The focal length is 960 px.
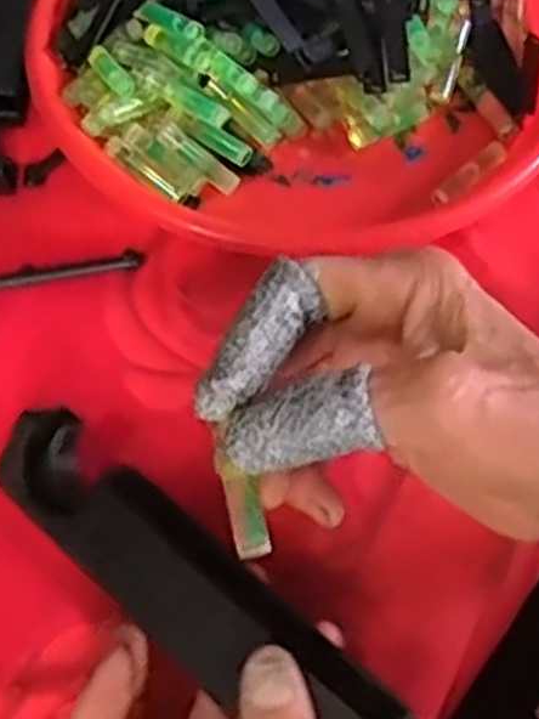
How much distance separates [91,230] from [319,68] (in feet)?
0.410

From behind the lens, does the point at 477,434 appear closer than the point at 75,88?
Yes

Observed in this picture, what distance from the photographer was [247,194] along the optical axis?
410 mm

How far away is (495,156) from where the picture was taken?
16.45 inches

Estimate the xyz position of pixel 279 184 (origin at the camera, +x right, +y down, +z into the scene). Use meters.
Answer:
(0.005, -0.078, 0.420)

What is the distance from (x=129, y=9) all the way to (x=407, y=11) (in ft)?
0.420

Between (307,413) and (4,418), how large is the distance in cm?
17.5

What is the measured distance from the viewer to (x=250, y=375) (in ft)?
0.919

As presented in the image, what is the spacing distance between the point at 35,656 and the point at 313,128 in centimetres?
24.4

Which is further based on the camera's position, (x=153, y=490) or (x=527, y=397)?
(x=153, y=490)

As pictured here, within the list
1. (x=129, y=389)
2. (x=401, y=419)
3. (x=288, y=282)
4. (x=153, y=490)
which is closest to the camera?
(x=401, y=419)

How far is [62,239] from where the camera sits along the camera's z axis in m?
0.427

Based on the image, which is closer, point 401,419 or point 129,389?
point 401,419

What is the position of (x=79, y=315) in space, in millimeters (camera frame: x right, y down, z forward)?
(-80, -19, 405)

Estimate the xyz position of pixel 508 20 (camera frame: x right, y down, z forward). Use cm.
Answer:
(11.3, -16.1, 43.8)

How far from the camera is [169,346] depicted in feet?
1.309

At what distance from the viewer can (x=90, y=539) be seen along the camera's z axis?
0.330 metres

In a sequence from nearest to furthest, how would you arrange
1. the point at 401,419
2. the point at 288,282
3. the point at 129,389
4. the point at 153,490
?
the point at 401,419 → the point at 288,282 → the point at 153,490 → the point at 129,389

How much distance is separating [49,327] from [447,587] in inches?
7.39

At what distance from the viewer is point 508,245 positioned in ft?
1.318

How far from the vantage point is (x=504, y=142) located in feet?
1.375

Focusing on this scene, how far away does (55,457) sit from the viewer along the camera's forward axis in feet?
1.126

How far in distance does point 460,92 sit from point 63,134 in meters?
0.181
